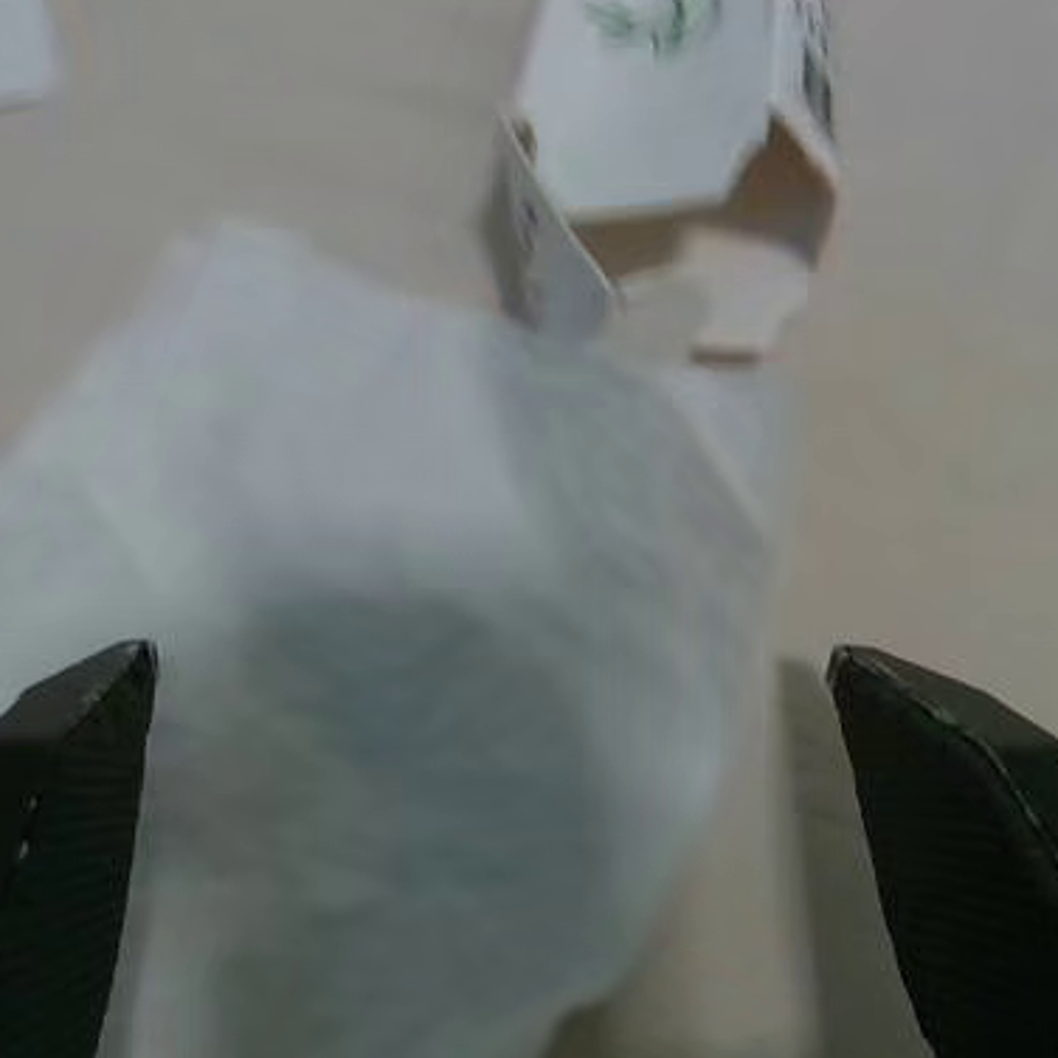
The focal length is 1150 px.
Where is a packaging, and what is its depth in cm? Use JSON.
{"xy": [668, 189], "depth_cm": 12.7}
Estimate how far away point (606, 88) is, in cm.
13.8
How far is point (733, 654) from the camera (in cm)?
12.4
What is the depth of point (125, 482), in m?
0.140
